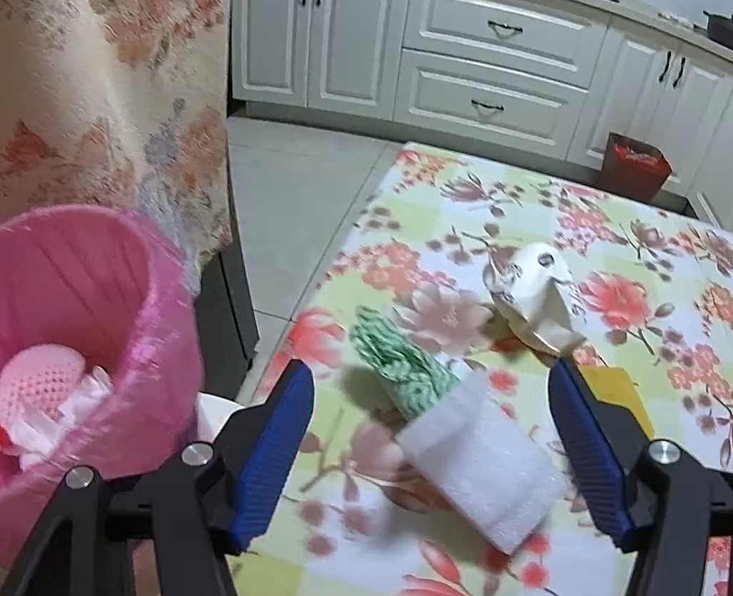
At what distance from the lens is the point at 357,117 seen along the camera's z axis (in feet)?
5.638

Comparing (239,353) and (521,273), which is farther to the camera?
(239,353)

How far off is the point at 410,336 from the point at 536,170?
159.7cm

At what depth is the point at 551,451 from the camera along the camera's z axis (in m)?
0.248

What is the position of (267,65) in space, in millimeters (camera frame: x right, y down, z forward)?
(-448, -960, 1642)

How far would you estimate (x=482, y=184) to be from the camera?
1.503 ft

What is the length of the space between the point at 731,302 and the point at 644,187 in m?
1.240

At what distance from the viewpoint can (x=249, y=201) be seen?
4.705 feet

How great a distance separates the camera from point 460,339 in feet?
1.022

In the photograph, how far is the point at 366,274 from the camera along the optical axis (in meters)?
0.353

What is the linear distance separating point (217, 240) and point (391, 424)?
0.468 meters

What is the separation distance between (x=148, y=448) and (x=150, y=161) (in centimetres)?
35.1

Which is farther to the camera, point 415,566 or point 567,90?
point 567,90

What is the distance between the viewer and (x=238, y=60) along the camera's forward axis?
1655 mm

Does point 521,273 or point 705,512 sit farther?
point 521,273

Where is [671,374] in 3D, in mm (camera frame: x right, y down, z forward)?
(239, 67, 285)

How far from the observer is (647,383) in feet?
0.921

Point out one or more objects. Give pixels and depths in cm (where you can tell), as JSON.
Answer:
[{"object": "green-white cloth", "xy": [405, 359], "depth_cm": 25.8}, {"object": "floral curtain", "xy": [43, 3]}, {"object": "pink-lined bin", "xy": [35, 359]}, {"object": "crumpled white wrapper", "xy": [534, 295], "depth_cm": 28.6}]
